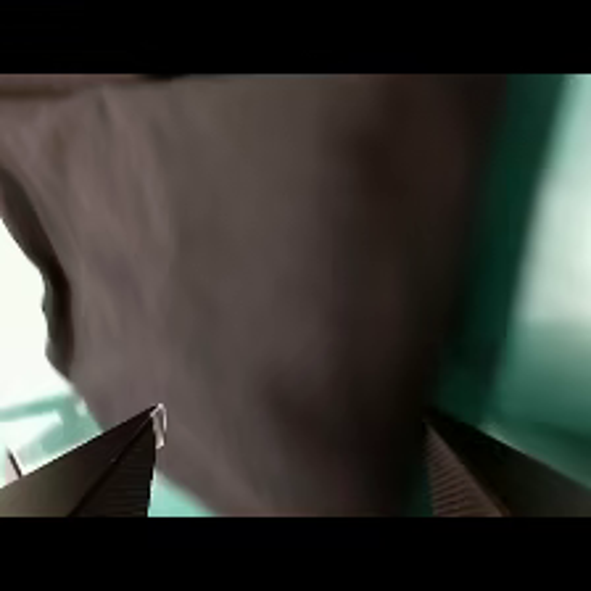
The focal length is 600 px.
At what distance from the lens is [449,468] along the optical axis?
0.136 metres

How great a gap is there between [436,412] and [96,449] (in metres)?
0.084

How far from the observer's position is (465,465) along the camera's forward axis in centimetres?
13.3

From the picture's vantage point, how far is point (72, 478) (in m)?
0.118

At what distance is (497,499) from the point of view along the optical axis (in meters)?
0.120

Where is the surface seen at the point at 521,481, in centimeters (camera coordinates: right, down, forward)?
(5.2, 3.0, 12.0)

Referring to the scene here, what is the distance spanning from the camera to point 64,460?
12.4 cm

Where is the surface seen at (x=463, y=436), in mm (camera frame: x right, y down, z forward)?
(49, 26, 144)

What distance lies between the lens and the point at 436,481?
143mm

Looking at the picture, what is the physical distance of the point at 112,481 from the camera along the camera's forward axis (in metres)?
0.127

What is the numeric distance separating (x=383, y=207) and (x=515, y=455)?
0.203ft

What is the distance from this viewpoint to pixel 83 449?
0.426ft

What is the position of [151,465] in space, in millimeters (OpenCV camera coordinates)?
(-27, 35, 156)

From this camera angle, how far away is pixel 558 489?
0.116m

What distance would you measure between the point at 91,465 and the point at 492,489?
82mm
